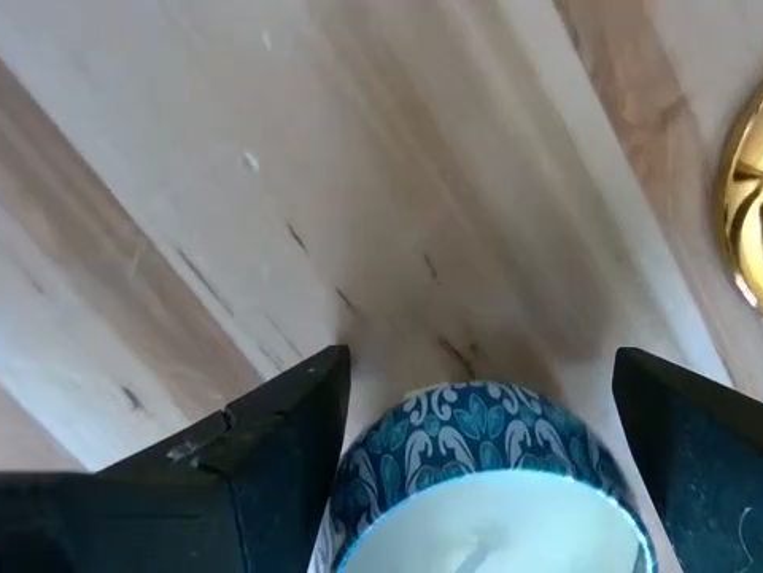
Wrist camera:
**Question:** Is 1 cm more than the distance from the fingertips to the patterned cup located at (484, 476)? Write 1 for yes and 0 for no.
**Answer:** 0

